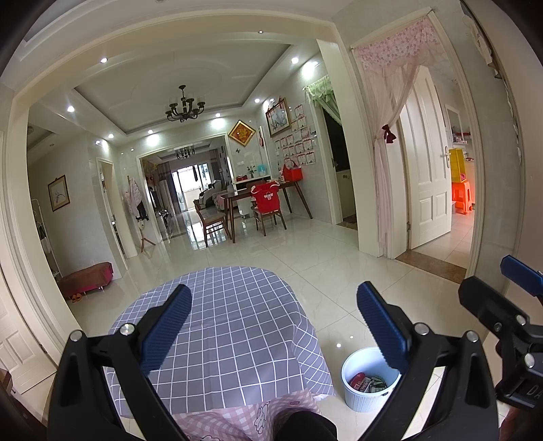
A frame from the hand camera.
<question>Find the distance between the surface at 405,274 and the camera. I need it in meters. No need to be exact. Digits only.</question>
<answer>1.46</answer>
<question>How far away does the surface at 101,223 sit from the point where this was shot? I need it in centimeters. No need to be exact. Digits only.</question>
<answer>240</answer>
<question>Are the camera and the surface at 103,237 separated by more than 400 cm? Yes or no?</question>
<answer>no</answer>
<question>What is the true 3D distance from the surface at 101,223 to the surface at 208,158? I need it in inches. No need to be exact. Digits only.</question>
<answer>129</answer>
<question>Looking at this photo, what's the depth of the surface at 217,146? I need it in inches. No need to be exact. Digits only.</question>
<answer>195</answer>
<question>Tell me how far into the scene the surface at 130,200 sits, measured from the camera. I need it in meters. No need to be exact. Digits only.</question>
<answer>3.58</answer>
